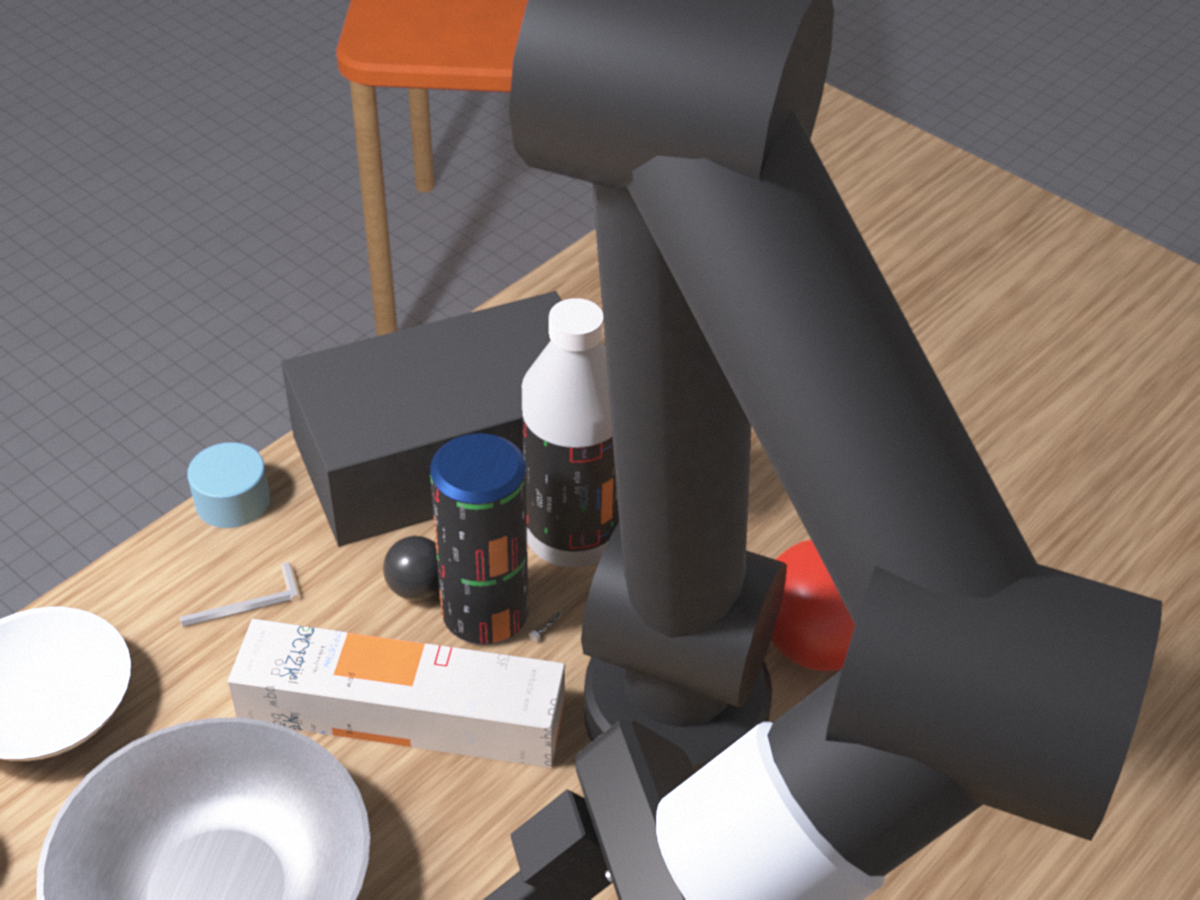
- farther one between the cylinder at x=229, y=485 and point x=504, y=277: point x=504, y=277
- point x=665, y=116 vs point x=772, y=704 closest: point x=665, y=116
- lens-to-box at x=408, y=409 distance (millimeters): 1020
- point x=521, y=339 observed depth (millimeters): 1068
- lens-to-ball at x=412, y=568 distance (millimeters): 977
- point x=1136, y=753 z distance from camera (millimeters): 937
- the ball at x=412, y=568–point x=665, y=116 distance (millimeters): 504
